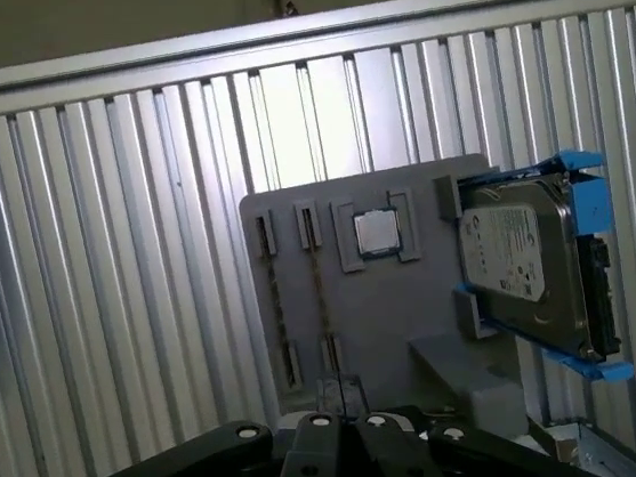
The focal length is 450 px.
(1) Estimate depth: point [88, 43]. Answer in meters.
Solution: 0.932 m
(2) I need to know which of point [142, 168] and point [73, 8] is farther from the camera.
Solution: Point [73, 8]
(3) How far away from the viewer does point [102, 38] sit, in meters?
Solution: 0.934 m
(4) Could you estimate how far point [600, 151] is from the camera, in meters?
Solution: 0.388 m
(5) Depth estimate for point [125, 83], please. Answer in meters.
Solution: 0.360 m
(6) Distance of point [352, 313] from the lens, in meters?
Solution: 0.372 m
